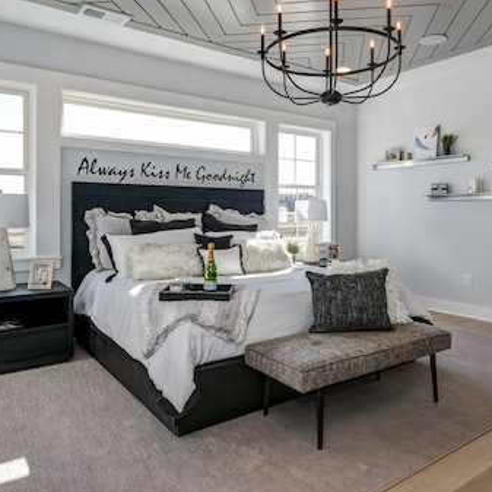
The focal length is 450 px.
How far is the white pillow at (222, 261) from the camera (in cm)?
380.7
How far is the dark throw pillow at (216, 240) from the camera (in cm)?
397.3
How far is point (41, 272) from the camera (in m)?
3.574
